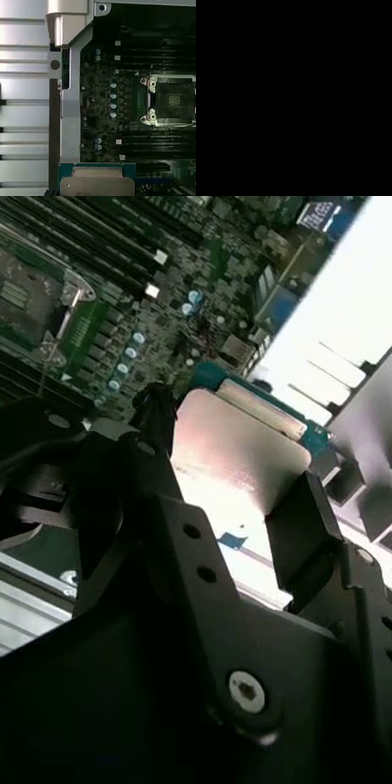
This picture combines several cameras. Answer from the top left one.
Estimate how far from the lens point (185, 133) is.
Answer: I'd say 39.5cm.
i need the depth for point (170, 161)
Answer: The depth is 39.3cm.
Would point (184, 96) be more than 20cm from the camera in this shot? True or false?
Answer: true
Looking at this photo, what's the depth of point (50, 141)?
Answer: It's 37.0cm away.
